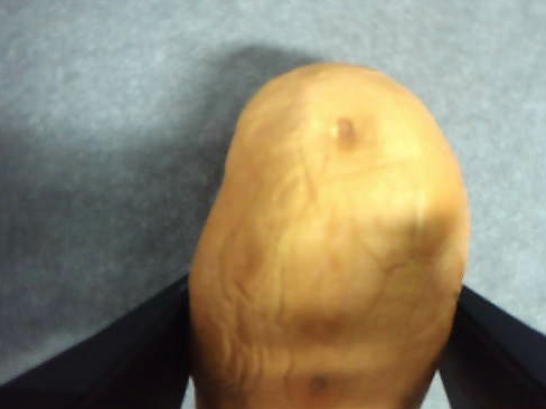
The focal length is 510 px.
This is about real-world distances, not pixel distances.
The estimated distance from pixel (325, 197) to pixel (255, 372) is 3 centimetres.
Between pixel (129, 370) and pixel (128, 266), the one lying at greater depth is pixel (128, 266).
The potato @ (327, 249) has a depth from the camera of 8 centimetres.
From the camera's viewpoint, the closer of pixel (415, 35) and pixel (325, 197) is pixel (325, 197).
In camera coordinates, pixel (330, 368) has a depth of 9 centimetres.
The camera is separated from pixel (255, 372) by 9 centimetres.
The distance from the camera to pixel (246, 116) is 10 centimetres.
